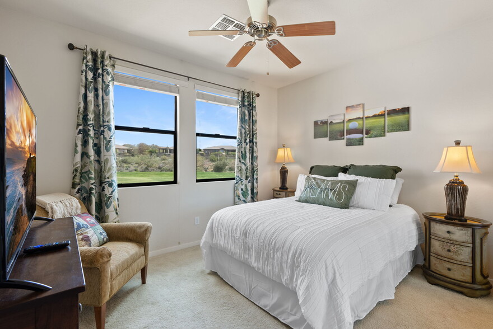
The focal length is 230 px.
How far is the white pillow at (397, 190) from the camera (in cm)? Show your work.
Edge pixels: (400, 178), (393, 205)
Real size parallel to the image plane ≈ 32.4 cm
Size in pixels = sqrt((400 - 393)^2 + (205 - 178)^2) = 28 px
Depth = focal length * real size / size in pixels = 230 * 32.4 / 28 = 266.1 cm
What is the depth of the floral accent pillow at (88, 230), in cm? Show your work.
Edge pixels: (86, 212), (94, 247)
Real size parallel to the image plane ≈ 30.7 cm
Size in pixels = sqrt((94 - 86)^2 + (247 - 212)^2) = 36 px
Depth = focal length * real size / size in pixels = 230 * 30.7 / 36 = 196.1 cm
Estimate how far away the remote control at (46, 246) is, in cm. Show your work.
Edge pixels: (23, 251), (69, 244)
Real size parallel to the image plane ≈ 20.4 cm
Size in pixels = sqrt((69 - 23)^2 + (251 - 244)^2) = 47 px
Depth = focal length * real size / size in pixels = 230 * 20.4 / 47 = 99.8 cm
